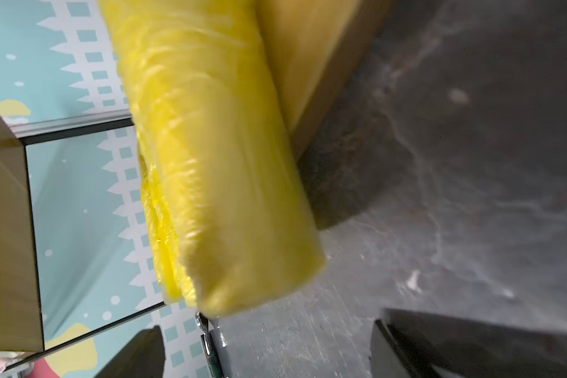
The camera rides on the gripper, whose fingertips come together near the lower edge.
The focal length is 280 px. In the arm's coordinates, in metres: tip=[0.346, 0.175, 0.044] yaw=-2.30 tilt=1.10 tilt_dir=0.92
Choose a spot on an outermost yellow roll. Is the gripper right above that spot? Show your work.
Outermost yellow roll: at (234, 241)
Spot straight below the gripper: (355, 304)
Error right in the picture: about -0.010 m
Error up in the picture: about 0.040 m
Picture right, in the arm's axes = (cos(yaw), sin(yaw)) = (cos(-2.30), sin(-2.30)) = (-0.666, -0.746)
Picture up, in the arm's axes = (-sin(yaw), cos(yaw)) = (0.746, -0.666)
Move = error right * picture right + error up * picture up = -0.010 * (-0.666, -0.746) + 0.040 * (0.746, -0.666) = (0.037, -0.019) m
Target = tip + move = (0.346, 0.175) + (0.037, -0.019) = (0.383, 0.156) m
Length of the move = sqrt(0.037^2 + (-0.019)^2) = 0.042 m
Lined up (within 0.02 m)? 0.042 >= 0.02, so no
